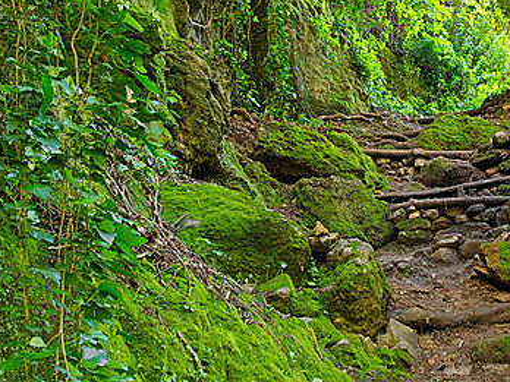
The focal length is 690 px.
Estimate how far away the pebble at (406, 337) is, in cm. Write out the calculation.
Edge pixels: (387, 326), (421, 349)
True span ~ 30.8 cm
Apparent span = sqrt((421 - 387)**2 + (349 - 326)**2) = 41 px
Depth = focal length * true span / apparent span = 690 * 30.8 / 41 = 518.3 cm
